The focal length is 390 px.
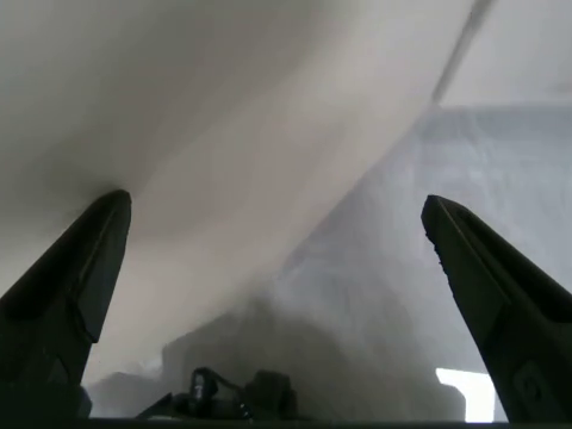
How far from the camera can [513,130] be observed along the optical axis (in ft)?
2.058

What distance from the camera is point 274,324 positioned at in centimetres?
70.2

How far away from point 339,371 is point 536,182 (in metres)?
0.431

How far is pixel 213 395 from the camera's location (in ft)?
1.658

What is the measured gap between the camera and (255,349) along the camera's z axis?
706mm

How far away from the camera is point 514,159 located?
0.628m

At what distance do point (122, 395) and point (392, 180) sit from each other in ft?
2.241

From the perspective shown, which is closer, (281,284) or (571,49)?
(571,49)

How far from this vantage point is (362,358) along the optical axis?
0.662 meters

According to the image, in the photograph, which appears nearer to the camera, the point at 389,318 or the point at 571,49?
the point at 571,49

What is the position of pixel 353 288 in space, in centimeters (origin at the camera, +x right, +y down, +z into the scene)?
(11.3, 12.7, 67.5)

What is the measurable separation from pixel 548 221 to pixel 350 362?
0.378m

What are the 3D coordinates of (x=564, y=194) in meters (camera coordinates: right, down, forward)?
(0.413, -0.029, 0.615)

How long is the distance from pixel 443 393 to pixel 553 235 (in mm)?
295

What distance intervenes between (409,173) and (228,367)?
475 millimetres

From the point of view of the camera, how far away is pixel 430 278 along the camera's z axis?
65.0 cm

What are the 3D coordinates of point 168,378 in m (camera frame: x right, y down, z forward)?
(-0.232, 0.324, 0.748)

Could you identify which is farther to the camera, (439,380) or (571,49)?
(439,380)

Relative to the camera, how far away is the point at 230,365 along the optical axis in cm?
71.5

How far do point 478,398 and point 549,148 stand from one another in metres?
0.394

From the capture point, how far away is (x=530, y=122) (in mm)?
621
